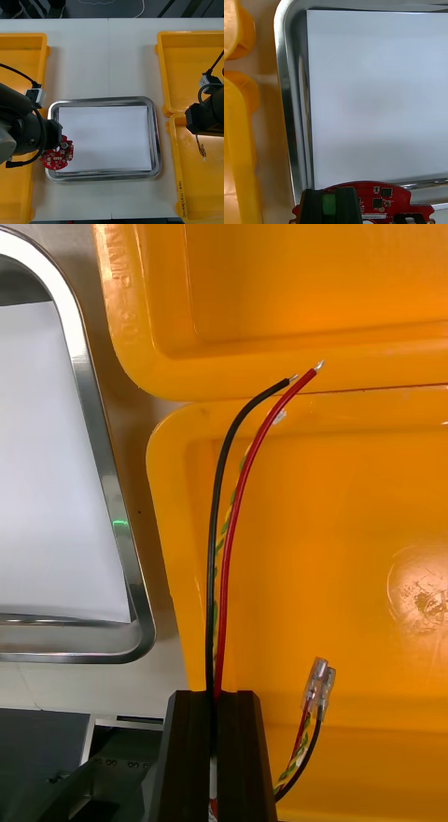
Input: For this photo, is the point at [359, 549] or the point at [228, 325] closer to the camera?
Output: The point at [228, 325].
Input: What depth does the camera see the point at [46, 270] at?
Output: 158 mm.
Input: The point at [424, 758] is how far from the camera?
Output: 290 mm.
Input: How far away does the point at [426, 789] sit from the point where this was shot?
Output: 272 mm.
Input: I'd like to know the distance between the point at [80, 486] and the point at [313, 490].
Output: 147 mm.
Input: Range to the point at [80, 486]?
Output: 236 mm.
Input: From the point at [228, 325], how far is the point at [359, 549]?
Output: 153 mm.
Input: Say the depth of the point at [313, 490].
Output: 222 mm.
